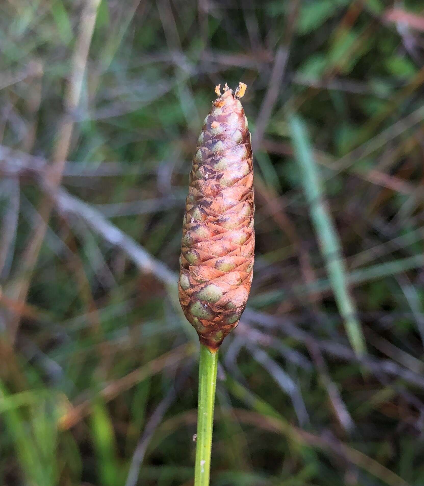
The estimated depth of the bracts on seed head at (219, 222) from the camera is 2.7 in.
The spot at (229, 304) is at a depth of 2.8 in.
The image puts the spot at (187, 246) at a depth of 2.8 in.
The image puts the spot at (223, 213) at a depth of 2.7 in.
The spot at (240, 271) has a depth from the camera of 2.8 in.
